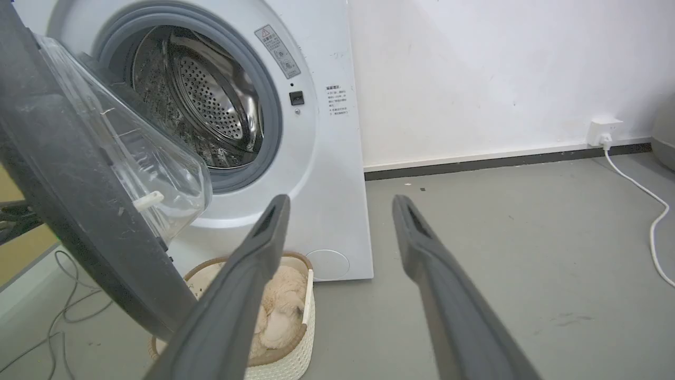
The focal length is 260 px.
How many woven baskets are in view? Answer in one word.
One
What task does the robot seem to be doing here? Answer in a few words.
Handling laundry at a washing machine
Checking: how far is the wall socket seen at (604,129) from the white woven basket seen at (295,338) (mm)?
approx. 1235 millimetres
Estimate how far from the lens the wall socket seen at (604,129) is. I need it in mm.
approx. 891 millimetres
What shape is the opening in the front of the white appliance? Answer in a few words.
Round
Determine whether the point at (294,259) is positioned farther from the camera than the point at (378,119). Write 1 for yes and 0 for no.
0
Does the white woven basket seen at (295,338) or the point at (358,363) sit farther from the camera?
the point at (358,363)
